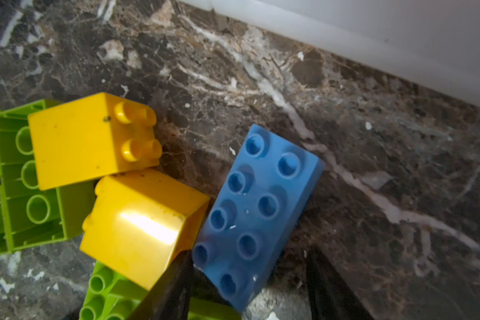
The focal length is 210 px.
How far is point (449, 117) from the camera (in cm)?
9.7
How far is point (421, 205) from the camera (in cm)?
9.9
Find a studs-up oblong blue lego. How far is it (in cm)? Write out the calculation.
Position in the image: (256, 206)
Endpoints: (217, 288), (290, 142)
Apparent size = √((290 - 217)² + (288 - 142)²) = 163 px
Actual size ≈ 6.4 cm
Depth = focal length · actual size / apparent size = 210 · 6.4 / 163 = 8.2 cm
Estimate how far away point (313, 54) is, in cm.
10.6
